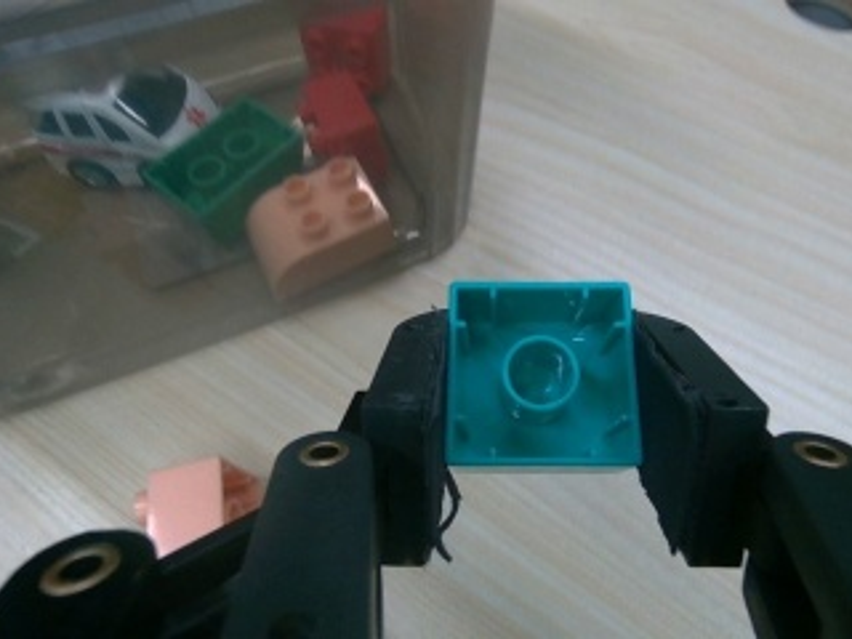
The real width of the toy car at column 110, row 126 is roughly 0.037 m.
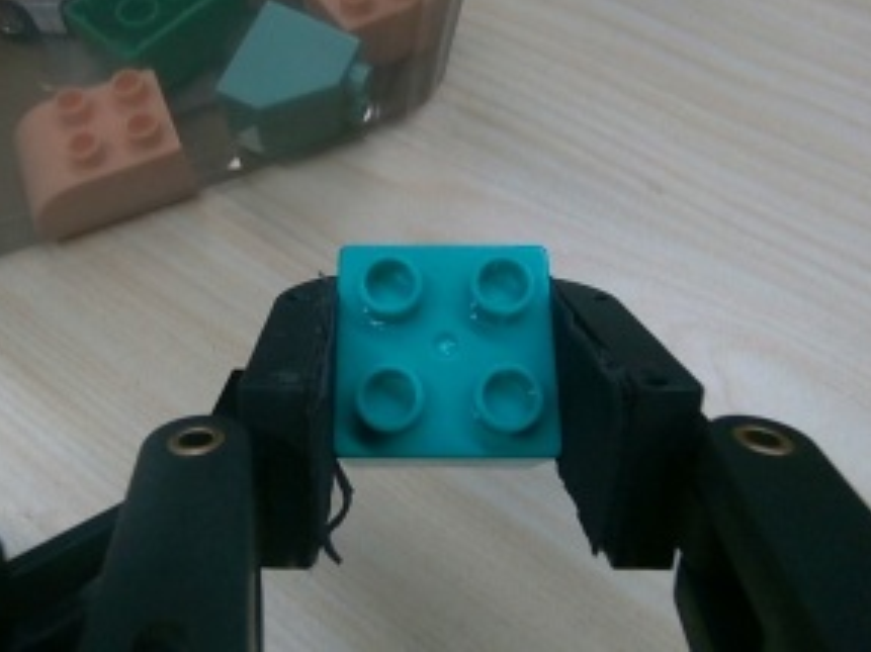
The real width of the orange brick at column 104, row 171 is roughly 0.045 m.
